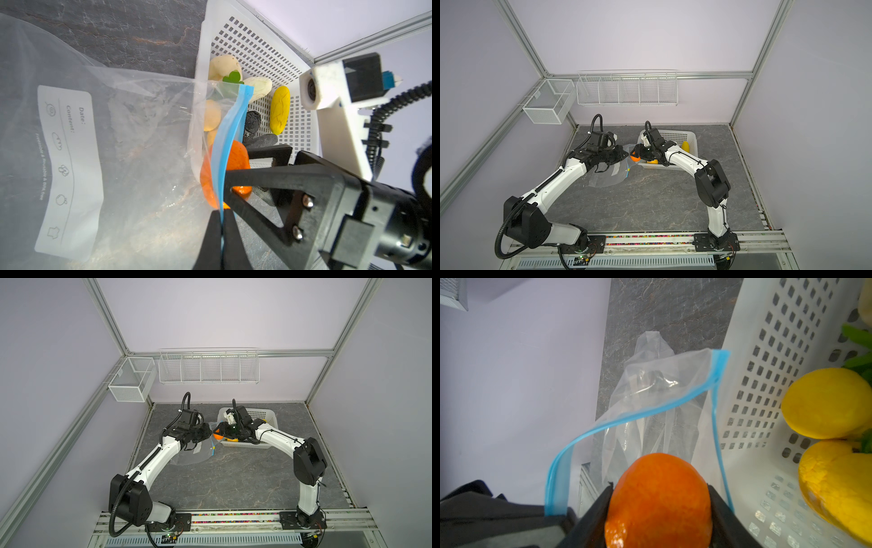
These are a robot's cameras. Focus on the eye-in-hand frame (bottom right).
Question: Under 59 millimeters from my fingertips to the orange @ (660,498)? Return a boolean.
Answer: true

